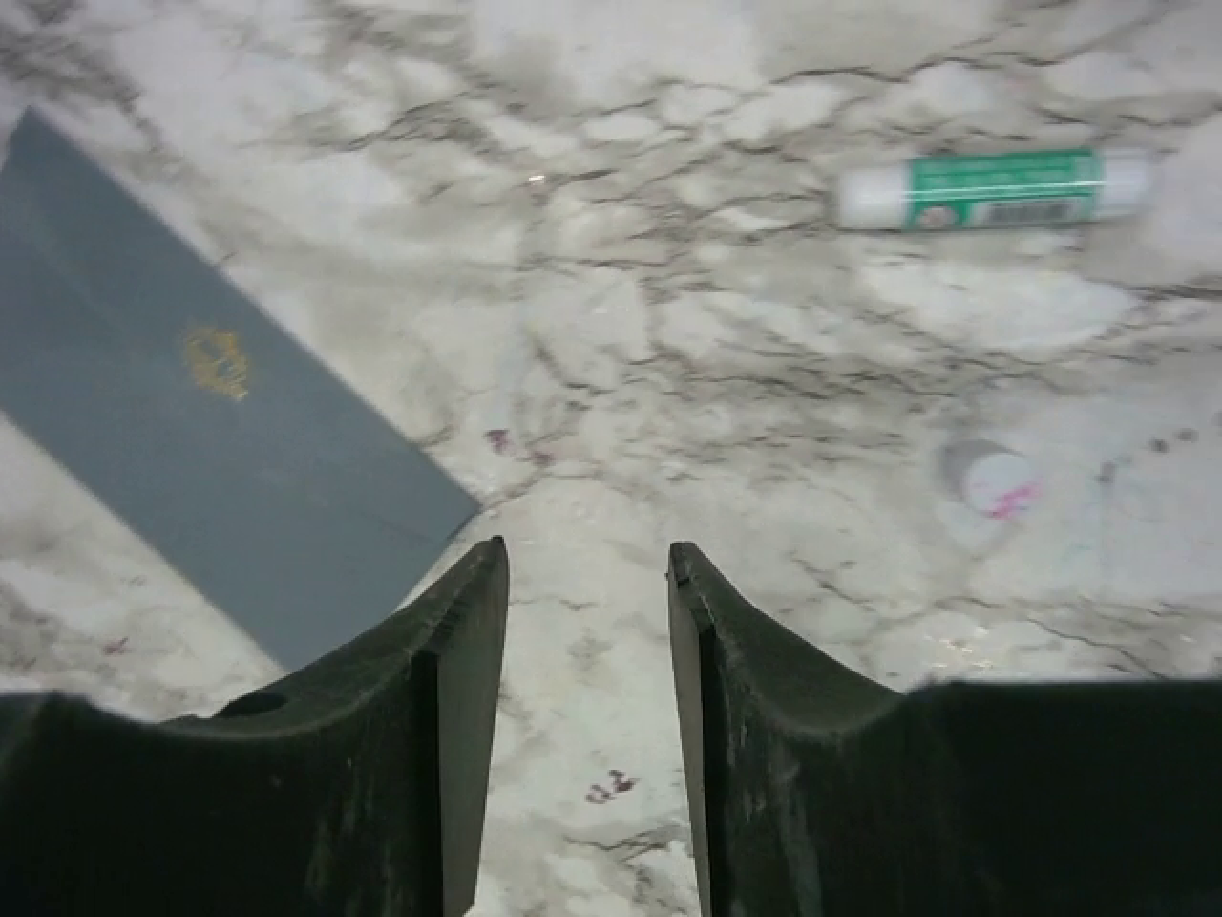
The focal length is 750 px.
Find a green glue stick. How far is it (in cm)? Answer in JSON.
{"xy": [1041, 186], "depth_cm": 19.8}
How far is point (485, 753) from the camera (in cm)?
13.1
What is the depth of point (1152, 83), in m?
0.20
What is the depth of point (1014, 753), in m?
0.03
